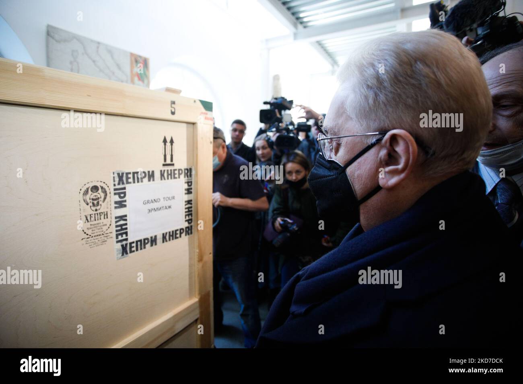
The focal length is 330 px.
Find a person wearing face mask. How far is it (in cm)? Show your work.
Pixel: (234, 235)
Edge pixels: (219, 128), (247, 346)
Size in the image = sqrt((247 - 219)^2 + (346 - 128)^2) = 220 px
Physical size: about 132.0 cm
Depth = focal length * physical size / size in the image = 330 * 132.0 / 220 = 198.0 cm
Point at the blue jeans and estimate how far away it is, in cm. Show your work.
Pixel: (242, 292)
Edge pixels: (230, 260), (252, 346)
Size in the image = sqrt((252 - 230)^2 + (346 - 260)^2) = 89 px
Physical size: about 53.2 cm
Depth = focal length * physical size / size in the image = 330 * 53.2 / 89 = 197.3 cm
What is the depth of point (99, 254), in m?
1.06
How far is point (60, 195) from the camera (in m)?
0.97
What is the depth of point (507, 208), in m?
1.13
